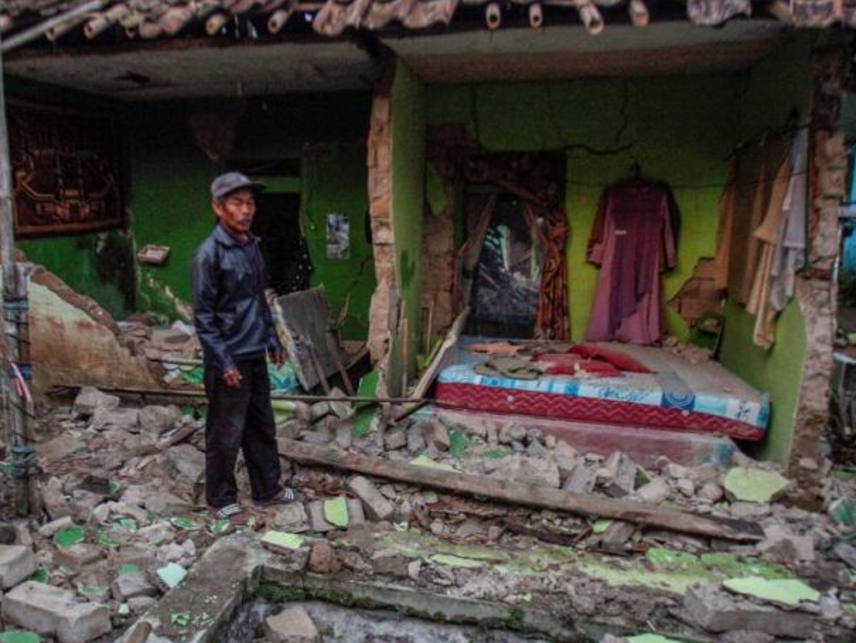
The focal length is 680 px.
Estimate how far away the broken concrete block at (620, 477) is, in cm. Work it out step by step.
Edges: (619, 450), (619, 496)
Real size ≈ 34.2 cm
Size in pixels = 496 − 450 = 46 px
Distance from the camera = focal length × real size / size in pixels = 680 × 34.2 / 46 = 505.6 cm
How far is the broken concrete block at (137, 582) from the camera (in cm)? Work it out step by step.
Edges: (111, 589), (157, 589)
Real size ≈ 25.5 cm
Size in pixels = 157 − 111 = 46 px
Distance from the camera = focal length × real size / size in pixels = 680 × 25.5 / 46 = 377.0 cm
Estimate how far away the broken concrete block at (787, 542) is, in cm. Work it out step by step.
Edges: (760, 541), (816, 558)
Real size ≈ 37.2 cm
Size in pixels = √((816 − 760)² + (558 − 541)²) = 59 px
Distance from the camera = focal length × real size / size in pixels = 680 × 37.2 / 59 = 428.7 cm
